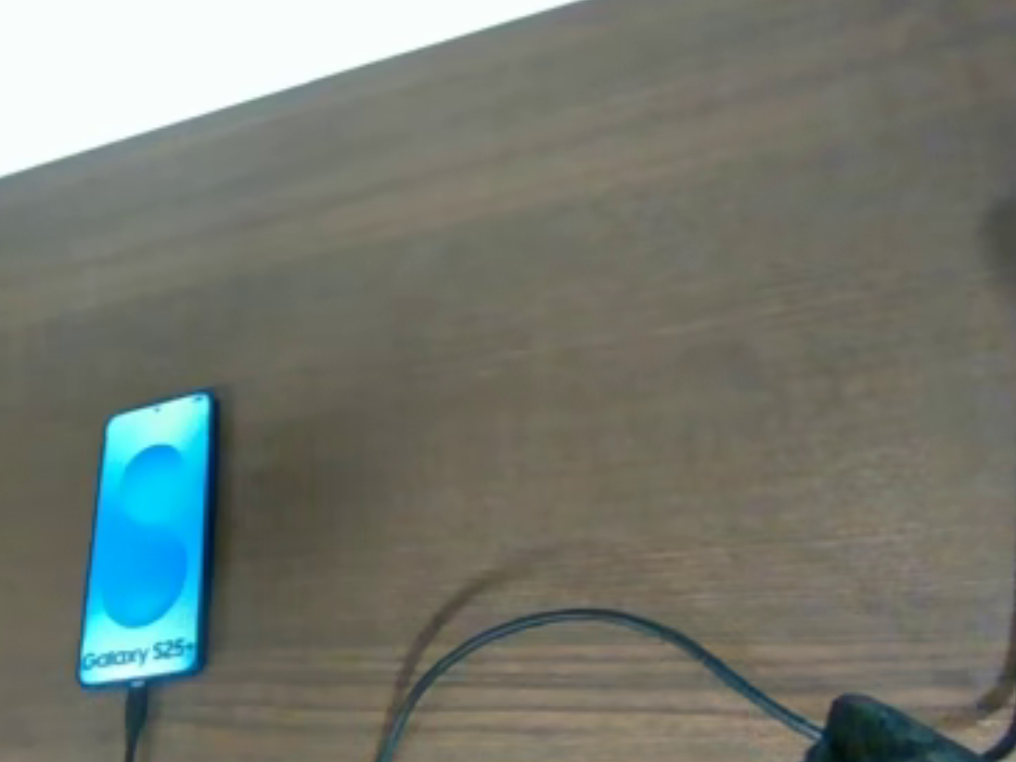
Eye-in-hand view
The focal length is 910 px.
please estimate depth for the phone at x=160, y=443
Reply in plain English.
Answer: Looking through the camera, the phone at x=160, y=443 is about 51 cm away.
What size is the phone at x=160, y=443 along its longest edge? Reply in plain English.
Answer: The actual length of the phone at x=160, y=443 is close to 16 cm.
